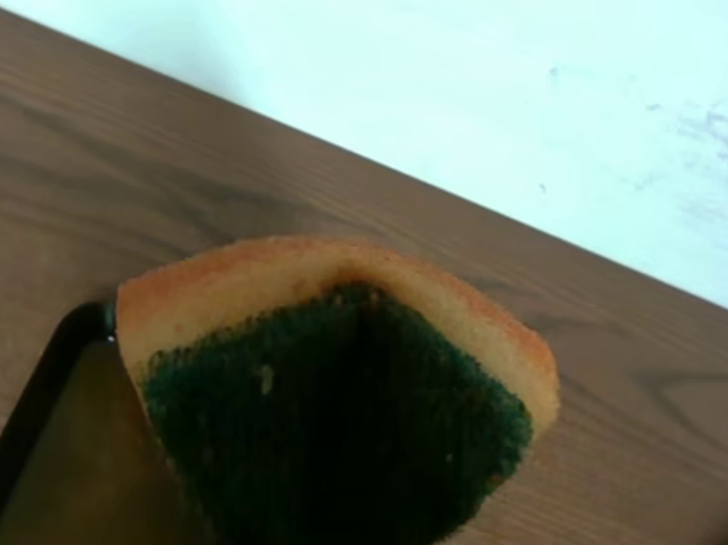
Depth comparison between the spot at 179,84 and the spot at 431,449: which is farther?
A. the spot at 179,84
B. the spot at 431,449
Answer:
A. the spot at 179,84
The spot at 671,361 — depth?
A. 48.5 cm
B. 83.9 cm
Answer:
A. 48.5 cm
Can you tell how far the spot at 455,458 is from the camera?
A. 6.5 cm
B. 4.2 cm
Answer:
A. 6.5 cm
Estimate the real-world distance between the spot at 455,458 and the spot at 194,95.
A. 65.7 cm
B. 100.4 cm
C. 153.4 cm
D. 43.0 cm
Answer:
D. 43.0 cm
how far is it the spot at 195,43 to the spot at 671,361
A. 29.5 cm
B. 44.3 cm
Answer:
B. 44.3 cm
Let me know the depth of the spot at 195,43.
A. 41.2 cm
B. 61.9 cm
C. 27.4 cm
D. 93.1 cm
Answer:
A. 41.2 cm
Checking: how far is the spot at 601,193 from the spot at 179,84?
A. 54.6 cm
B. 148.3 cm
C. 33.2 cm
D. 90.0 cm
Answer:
C. 33.2 cm
